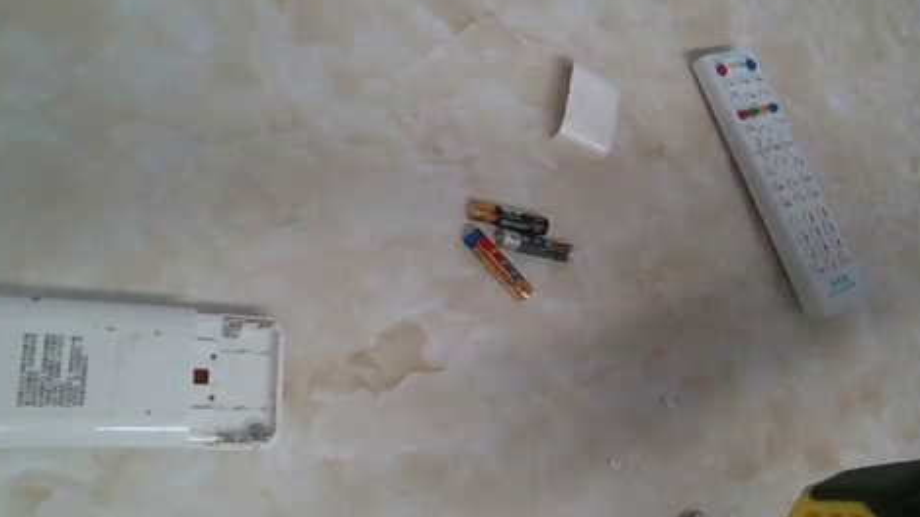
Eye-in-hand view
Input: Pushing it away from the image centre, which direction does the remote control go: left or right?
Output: right
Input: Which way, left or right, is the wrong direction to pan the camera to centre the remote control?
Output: left
